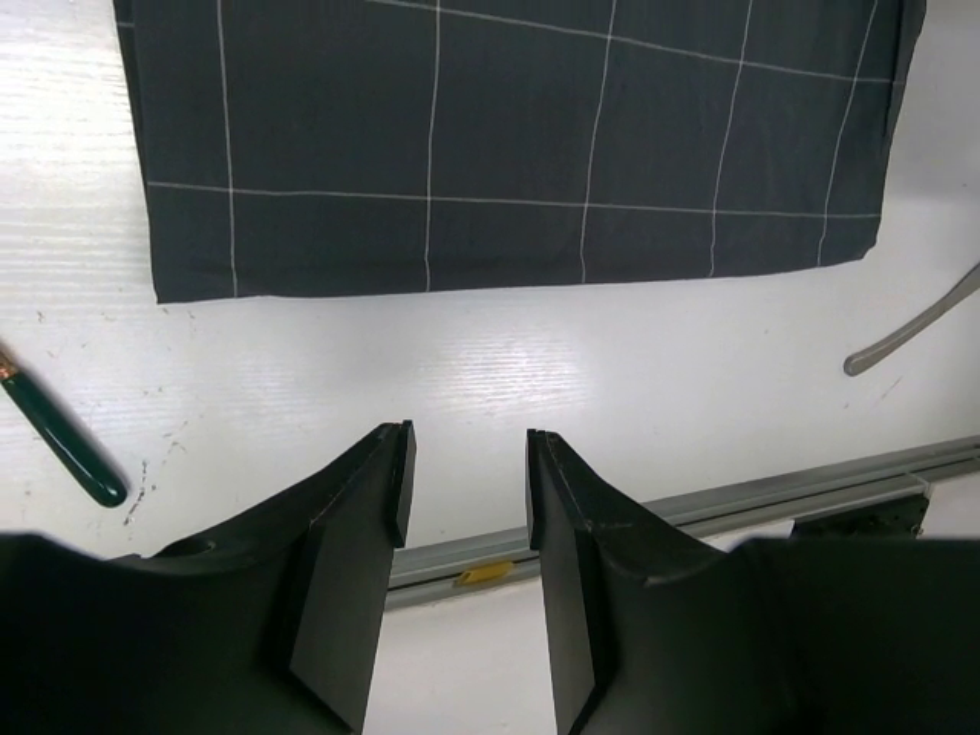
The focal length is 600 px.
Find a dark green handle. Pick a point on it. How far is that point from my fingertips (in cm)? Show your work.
Where the fingertips would meet: pixel (465, 440), depth ~ 14.9 cm
Dark green handle: pixel (77, 452), depth ~ 29.7 cm
Ahead = object depth - fingertip depth = 29.7 - 14.9 = 14.8 cm
Right of the fingertips ~ -19.9 cm
Down from the fingertips ~ 2.3 cm
Distance = sqrt(ahead**2 + right**2 + down**2) = sqrt(14.8**2 + (-19.9)**2 + 2.3**2) = 24.9 cm
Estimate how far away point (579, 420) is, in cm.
42.1
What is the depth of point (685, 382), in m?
0.447
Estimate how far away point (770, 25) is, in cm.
36.2
